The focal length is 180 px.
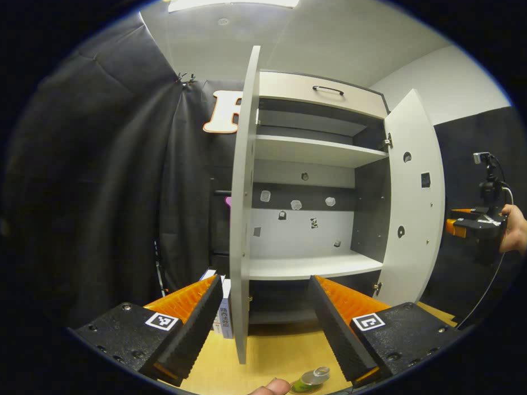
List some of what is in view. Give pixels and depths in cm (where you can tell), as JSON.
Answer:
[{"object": "bottle", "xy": [311, 380]}, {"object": "white cabinet", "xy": [310, 218], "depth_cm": 71.9}, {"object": "wooden tabletop", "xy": [268, 354]}]

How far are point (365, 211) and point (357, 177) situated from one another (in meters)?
0.180

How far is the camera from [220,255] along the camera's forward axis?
806mm

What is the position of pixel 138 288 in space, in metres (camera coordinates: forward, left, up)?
(0.507, 0.514, -0.420)

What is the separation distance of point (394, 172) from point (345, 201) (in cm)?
29.8

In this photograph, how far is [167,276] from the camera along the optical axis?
0.722 meters

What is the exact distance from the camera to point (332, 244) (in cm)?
71.9

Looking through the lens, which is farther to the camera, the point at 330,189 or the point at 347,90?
the point at 330,189

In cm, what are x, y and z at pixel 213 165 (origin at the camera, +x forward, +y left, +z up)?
(81.5, 23.8, 17.1)

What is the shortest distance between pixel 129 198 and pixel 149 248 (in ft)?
0.875

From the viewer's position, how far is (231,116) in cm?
79.6

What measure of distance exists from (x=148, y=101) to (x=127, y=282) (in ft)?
2.676

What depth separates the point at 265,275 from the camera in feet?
1.520

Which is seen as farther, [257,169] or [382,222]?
[257,169]

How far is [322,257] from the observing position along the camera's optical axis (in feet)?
2.071

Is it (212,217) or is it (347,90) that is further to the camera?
(212,217)

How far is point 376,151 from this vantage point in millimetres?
516

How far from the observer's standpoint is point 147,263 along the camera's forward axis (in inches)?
23.77
